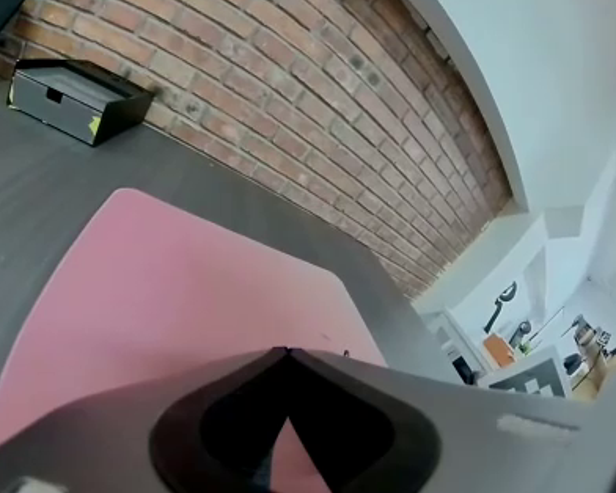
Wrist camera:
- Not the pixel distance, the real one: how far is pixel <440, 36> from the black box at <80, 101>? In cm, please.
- 84.8 centimetres
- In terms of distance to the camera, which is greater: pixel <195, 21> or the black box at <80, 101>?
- Pixel <195, 21>
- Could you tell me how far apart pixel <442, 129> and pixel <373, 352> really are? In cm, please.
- 78.7 centimetres
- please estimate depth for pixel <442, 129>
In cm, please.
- 74.1 centimetres
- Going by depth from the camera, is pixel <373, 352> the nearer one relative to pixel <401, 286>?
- Yes
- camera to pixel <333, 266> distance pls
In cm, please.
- 56.5 centimetres
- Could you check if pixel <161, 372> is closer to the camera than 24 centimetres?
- Yes
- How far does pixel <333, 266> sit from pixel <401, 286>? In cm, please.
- 81.7 centimetres
